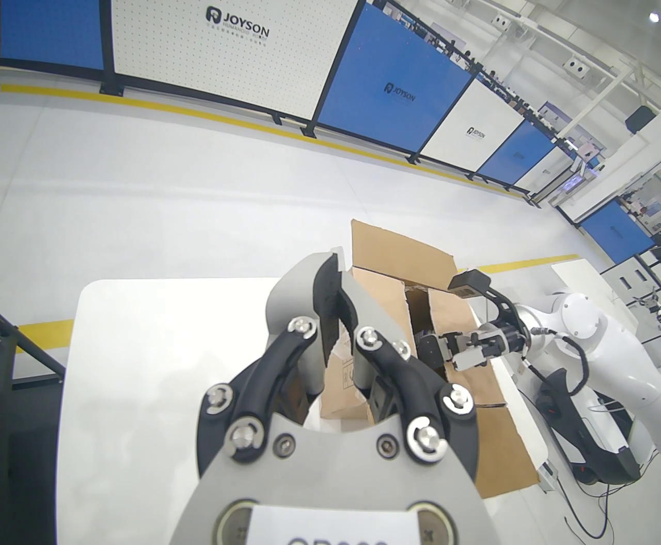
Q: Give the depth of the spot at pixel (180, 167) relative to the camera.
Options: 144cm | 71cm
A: 144cm
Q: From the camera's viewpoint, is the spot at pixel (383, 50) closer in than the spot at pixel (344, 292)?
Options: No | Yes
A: No
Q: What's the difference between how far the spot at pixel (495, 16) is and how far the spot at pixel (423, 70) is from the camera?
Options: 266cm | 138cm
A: 138cm
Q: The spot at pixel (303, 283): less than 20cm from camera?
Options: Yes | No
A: Yes
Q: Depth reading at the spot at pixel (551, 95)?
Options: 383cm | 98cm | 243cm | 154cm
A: 383cm
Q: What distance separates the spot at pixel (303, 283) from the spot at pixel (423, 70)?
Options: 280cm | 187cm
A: 280cm
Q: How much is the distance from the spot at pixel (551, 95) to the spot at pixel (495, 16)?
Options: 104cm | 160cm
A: 160cm
